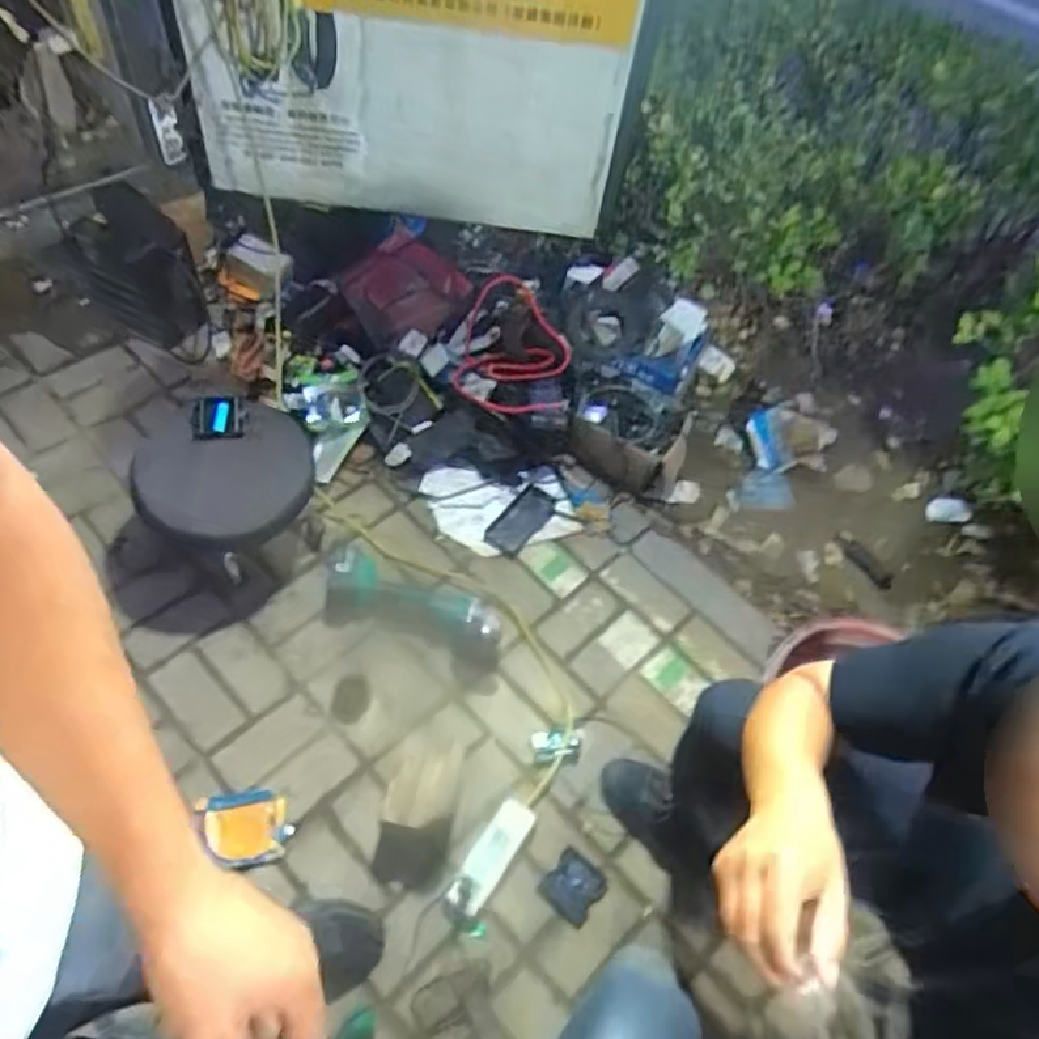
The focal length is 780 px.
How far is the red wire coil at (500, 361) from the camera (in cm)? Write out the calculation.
Endpoints: (510, 275), (510, 416)
Actual size ≈ 32.5 cm
Size in pixels = 416 − 275 = 141 px
Depth = focal length × actual size ÷ size in pixels = 780 × 32.5 ÷ 141 = 179.8 cm
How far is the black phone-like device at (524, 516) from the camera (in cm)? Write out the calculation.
Endpoints: (547, 493), (495, 549)
Actual size ≈ 16.5 cm
Size in pixels = √((547 − 495)² + (549 − 493)²) = 76 px
Depth = focal length × actual size ÷ size in pixels = 780 × 16.5 ÷ 76 = 169.3 cm
